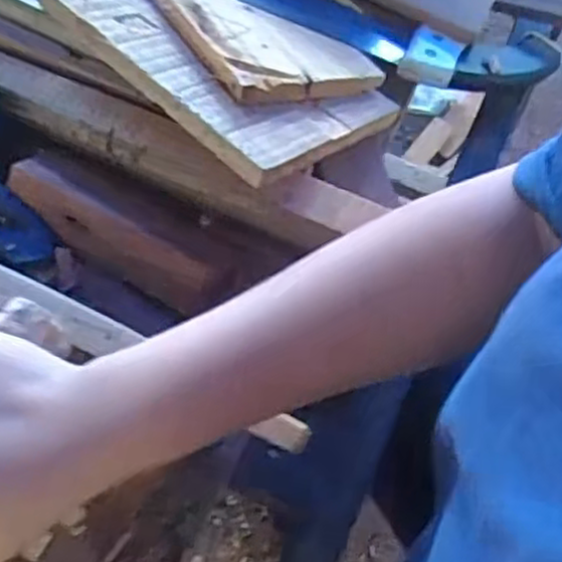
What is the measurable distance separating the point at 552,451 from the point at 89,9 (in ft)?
1.39

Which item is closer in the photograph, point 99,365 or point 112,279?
point 99,365

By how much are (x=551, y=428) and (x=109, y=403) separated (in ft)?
0.66

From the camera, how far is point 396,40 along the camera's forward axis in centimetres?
56.6

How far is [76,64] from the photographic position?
51.8 cm

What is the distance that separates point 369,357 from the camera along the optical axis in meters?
0.36

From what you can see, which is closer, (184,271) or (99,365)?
(99,365)

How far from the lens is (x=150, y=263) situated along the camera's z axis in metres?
0.49

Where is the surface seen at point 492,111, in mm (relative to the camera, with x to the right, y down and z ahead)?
(174, -140, 591)

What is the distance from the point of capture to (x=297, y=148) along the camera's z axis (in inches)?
18.00

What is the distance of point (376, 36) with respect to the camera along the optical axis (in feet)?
1.85

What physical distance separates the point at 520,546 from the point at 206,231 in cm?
32.9

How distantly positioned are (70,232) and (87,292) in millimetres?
41

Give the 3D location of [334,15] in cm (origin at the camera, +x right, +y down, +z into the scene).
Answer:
(4.1, -20.8, 56.3)

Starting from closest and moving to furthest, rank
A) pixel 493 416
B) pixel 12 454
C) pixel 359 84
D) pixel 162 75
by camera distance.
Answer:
pixel 493 416 < pixel 12 454 < pixel 162 75 < pixel 359 84

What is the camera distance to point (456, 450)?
297 mm

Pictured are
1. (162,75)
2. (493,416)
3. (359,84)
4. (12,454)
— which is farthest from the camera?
(359,84)

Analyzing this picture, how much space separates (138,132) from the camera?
1.588ft

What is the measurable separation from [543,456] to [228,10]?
41.0 centimetres

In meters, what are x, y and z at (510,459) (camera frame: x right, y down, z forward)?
(0.071, 0.055, 0.235)

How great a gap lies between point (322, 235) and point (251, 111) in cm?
9.1

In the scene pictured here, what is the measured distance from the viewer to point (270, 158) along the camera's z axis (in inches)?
17.35
